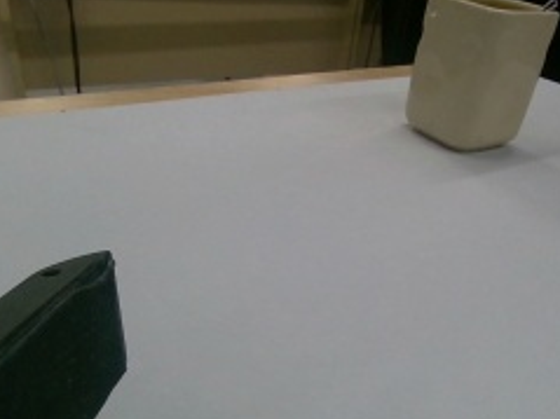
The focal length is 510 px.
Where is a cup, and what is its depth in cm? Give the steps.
Position in the image: (479, 66)
Edges: (415, 57), (534, 86)
Apparent span = sqrt((534 - 415)^2 + (86 - 57)^2) = 122 px
Actual span ≈ 9.7 cm
Distance = focal length * actual span / apparent span = 510 * 9.7 / 122 = 40.5 cm
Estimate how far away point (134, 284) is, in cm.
23.5
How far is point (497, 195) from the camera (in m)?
0.361
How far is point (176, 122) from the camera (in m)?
0.394
